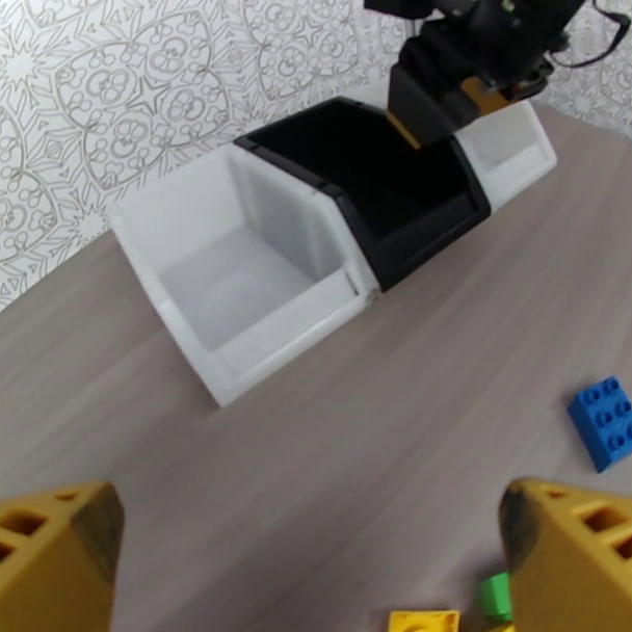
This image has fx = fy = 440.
Q1. What's the depth of the blue brick in this frame in centimetres? Use a full sentence.
A1. The z-distance from the camera to the blue brick is 18.4 centimeters.

Q2. In the tool frame, what's the up-or-down component of the offset to the small yellow lego located at [401, 620] from the tool axis in centimetres? Use a full sentence.
A2. On the wrist cam picture, the small yellow lego located at [401, 620] is away from where the fingers aim, vertically, by 11.6 centimeters down.

Q3. You're trying to reach the blue brick. Move left or right? Use a full sentence.
A3. In the photo, the blue brick is found to the right of the gripper.

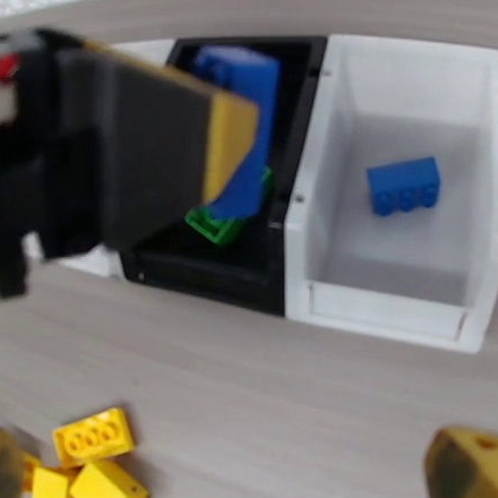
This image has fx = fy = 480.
Q4. What's the depth of the yellow brick located at [112, 496] in this frame in centimetres? Use a full sentence.
A4. The z-distance from the camera to the yellow brick located at [112, 496] is 26.9 centimeters.

Q5. In the tool frame, what's the up-or-down component of the offset to the yellow brick located at [112, 496] from the tool axis in centimetres? Use a full sentence.
A5. On the wrist cam picture, the yellow brick located at [112, 496] is away from where the fingers aim, vertically, by 19.5 centimeters down.

Q6. You're trying to reach the yellow brick located at [112, 496]. Move left or right? Use a full sentence.
A6. In the photo, the yellow brick located at [112, 496] is found to the left of the gripper.

